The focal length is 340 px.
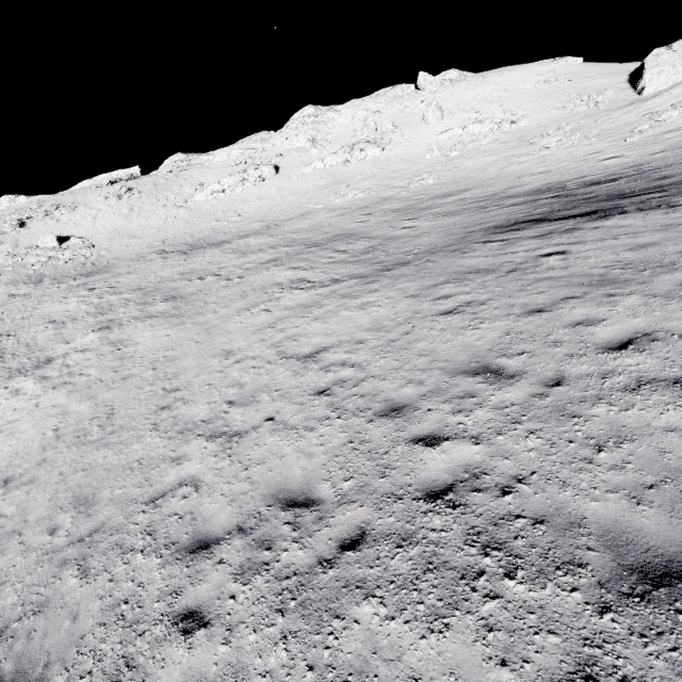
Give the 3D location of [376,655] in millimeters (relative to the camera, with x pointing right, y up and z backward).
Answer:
(357, -3145, -3406)

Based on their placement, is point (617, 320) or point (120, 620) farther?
point (617, 320)

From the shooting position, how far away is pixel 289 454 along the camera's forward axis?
22.2 ft

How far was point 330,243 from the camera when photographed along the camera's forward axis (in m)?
23.4

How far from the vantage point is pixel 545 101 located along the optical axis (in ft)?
140

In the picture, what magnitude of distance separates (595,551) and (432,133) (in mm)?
53242

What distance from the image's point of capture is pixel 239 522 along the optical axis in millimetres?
5734

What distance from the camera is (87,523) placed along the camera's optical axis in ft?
24.3

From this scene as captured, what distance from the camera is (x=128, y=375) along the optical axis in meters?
14.1

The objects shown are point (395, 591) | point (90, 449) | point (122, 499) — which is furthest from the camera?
point (90, 449)

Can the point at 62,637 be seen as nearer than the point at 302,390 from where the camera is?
Yes

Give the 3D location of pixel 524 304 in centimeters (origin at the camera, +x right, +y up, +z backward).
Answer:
(454, 91, -841)

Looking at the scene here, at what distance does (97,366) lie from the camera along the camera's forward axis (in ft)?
52.0

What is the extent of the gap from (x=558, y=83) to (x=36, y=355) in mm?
63876

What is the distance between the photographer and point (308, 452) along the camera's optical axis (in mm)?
6590

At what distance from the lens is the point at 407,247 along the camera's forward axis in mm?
17141

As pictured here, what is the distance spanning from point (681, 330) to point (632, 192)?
561 inches

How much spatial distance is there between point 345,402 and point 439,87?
64.5 meters

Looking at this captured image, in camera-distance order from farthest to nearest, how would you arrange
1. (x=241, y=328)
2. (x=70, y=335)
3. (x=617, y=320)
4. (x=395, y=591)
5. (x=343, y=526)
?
(x=70, y=335) > (x=241, y=328) > (x=617, y=320) > (x=343, y=526) > (x=395, y=591)

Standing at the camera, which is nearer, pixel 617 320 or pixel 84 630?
pixel 84 630

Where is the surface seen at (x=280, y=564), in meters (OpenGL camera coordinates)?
(-0.84, -3.11, -4.75)

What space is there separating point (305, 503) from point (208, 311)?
1431 cm

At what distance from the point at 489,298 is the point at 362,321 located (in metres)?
3.80
